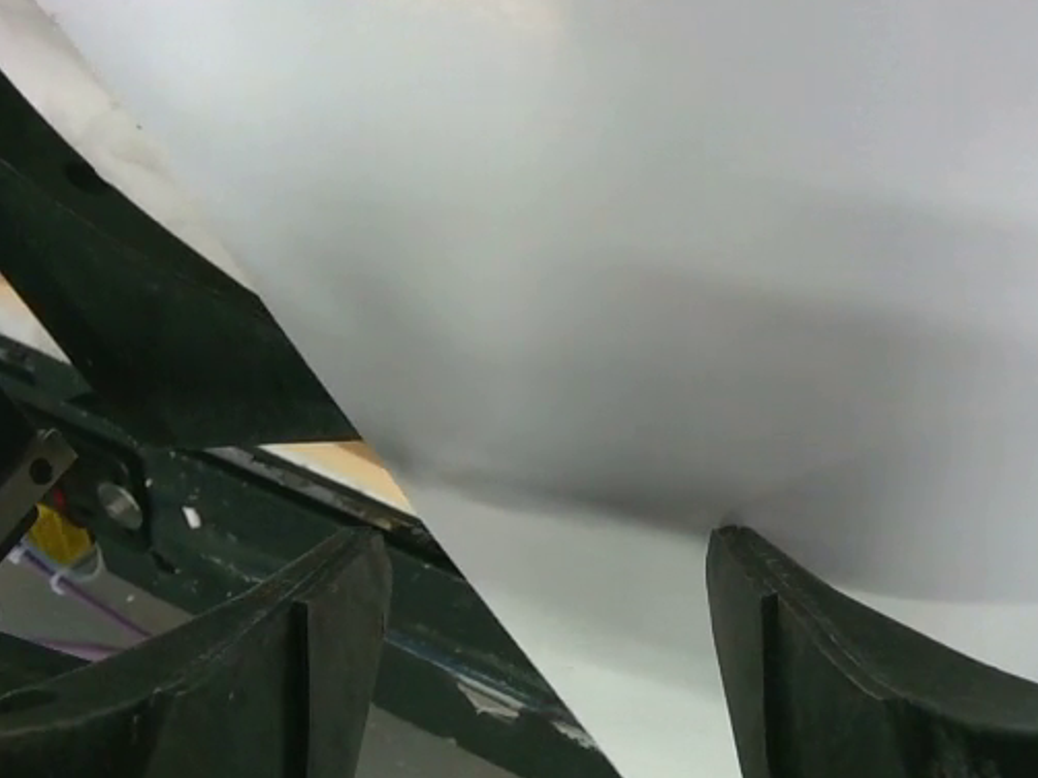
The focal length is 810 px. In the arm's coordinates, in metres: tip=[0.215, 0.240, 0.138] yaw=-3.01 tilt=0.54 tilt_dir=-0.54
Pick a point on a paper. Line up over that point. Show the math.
Paper: at (828, 244)
Spot straight below the gripper: (576, 508)
Offset right in the picture: about 0.040 m
Offset up in the picture: about 0.058 m
Picture right, in the arm's axes = (cos(yaw), sin(yaw)) = (cos(-3.01), sin(-3.01)) = (-0.991, -0.131)
Picture up, in the arm's axes = (-sin(yaw), cos(yaw)) = (0.131, -0.991)
Move = offset right * picture right + offset up * picture up = 0.040 * (-0.991, -0.131) + 0.058 * (0.131, -0.991) = (-0.032, -0.063) m
Target = tip + move = (0.215, 0.240) + (-0.032, -0.063) = (0.183, 0.177) m
Distance to move = sqrt((-0.032)^2 + (-0.063)^2) = 0.071 m
Lined up already (within 0.02 m)? 0.071 >= 0.02, so no
